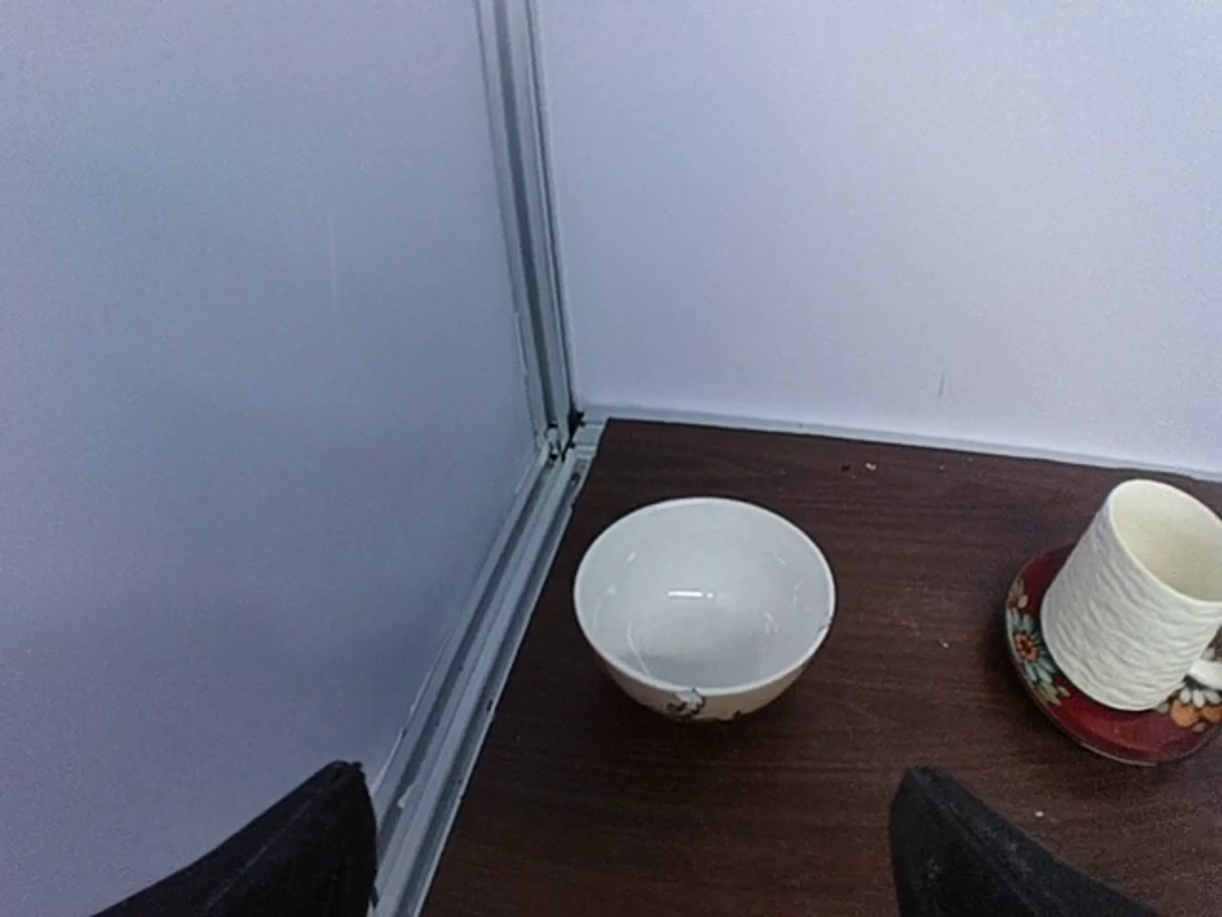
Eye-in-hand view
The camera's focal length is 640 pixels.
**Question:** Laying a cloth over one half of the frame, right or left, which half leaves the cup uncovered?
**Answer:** left

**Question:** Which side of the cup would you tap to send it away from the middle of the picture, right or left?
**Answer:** left

